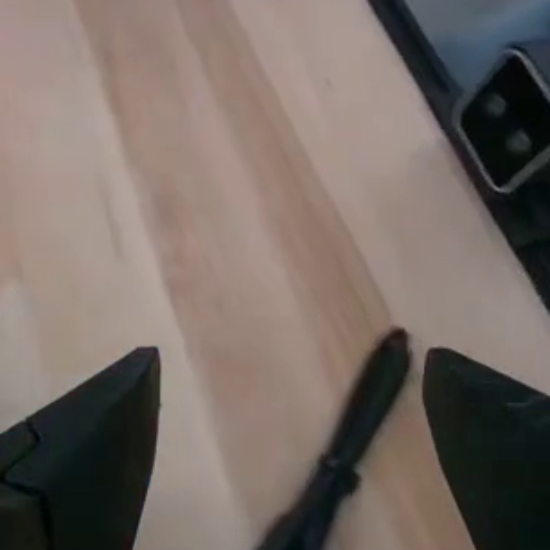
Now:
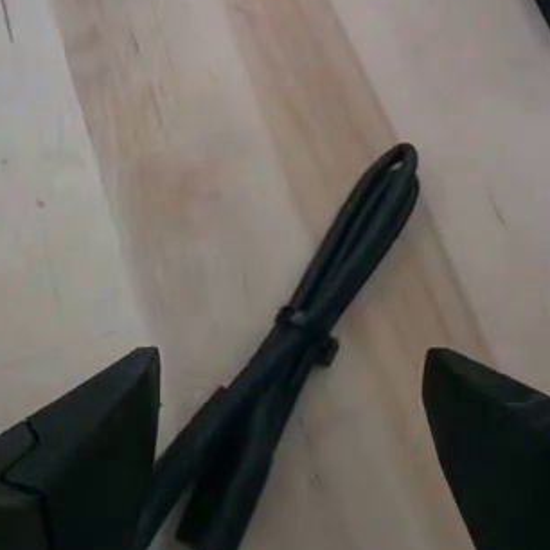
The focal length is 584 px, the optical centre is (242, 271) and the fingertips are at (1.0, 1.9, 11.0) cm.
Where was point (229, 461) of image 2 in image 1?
out of view
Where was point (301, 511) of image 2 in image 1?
out of view
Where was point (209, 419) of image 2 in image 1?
[278, 538]
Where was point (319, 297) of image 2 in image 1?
[346, 444]
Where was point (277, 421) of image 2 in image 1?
[320, 536]
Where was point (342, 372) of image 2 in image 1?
[365, 500]
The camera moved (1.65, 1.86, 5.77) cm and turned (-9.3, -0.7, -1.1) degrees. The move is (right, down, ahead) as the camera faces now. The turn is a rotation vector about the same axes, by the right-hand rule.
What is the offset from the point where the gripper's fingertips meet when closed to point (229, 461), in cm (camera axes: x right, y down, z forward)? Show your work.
Same point in image 1: out of view, so can't triangulate
Depth ~ 11.3 cm
Right of the camera = (x - centre x) * depth / focal length = (229 - 242) * 11.3 / 584 = -0.3 cm
Down from the camera = (y - centre y) * depth / focal length = (461 - 271) * 11.3 / 584 = 3.7 cm
Offset = (right, down, depth) - fingertips = (-0.3, 3.7, 11.3) - (1.0, 1.9, 11.0) = (-1.3, 1.8, 0.3) cm
If I closed now, would that point be between the fingertips? maybe
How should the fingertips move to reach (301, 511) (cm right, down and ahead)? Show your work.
Same point in image 1: out of view, so can't triangulate
Depth ~ 12.0 cm
Right of the camera = (x - centre x) * depth / focal length = (301 - 242) * 12.0 / 584 = 1.2 cm
Down from the camera = (y - centre y) * depth / focal length = (511 - 271) * 12.0 / 584 = 4.9 cm
Offset = (right, down, depth) - fingertips = (1.2, 4.9, 12.0) - (1.0, 1.9, 11.0) = (0.2, 3.0, 1.0) cm
If I closed now, would that point be between the fingertips? no
